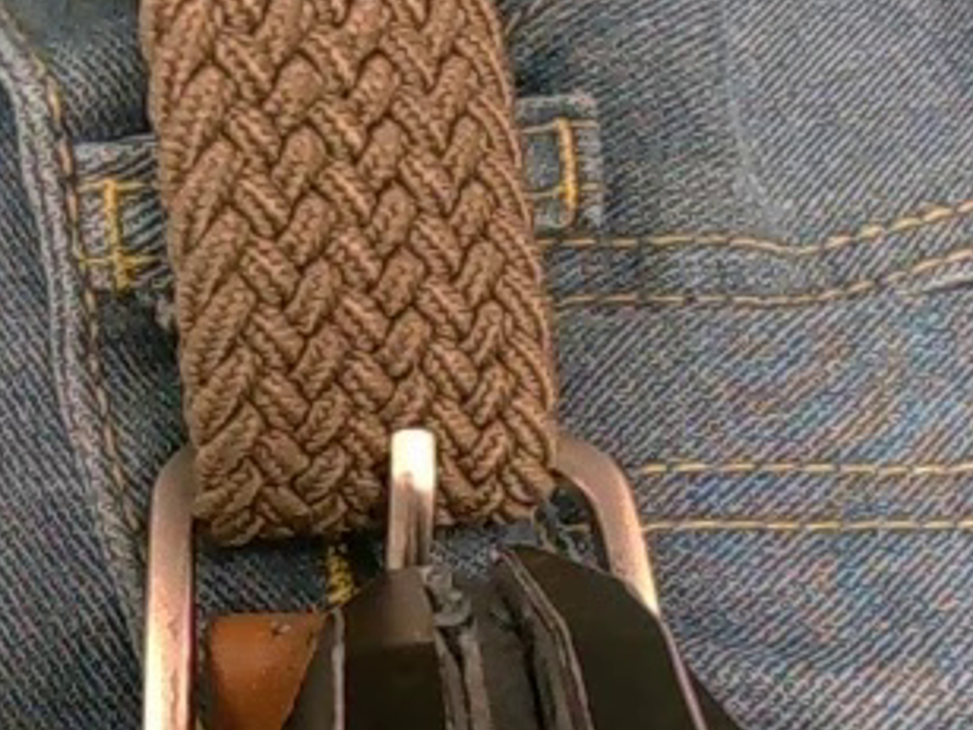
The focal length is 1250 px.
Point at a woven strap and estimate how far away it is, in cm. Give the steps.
Location: (358, 270)
Endpoints: (158, 176), (512, 131)
Size in pixels = sqrt((512 - 158)**2 + (176 - 131)**2) = 357 px
Real size ~ 2.9 cm
Distance = focal length * real size / size in pixels = 1250 * 2.9 / 357 = 10.2 cm
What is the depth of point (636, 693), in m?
0.071
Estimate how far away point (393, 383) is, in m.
0.101
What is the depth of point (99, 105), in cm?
12.1
